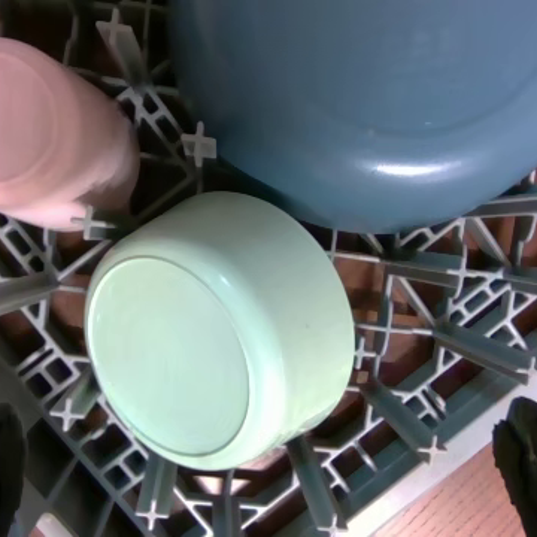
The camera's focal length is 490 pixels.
1. If you covered the right half of this photo with your hand, would most of the blue dish @ (393, 90) still be visible?
1. no 2. yes
1
2. Pulling the pink cup toward the side edge of the photo it's farthest from: right or left?
1. right 2. left
1
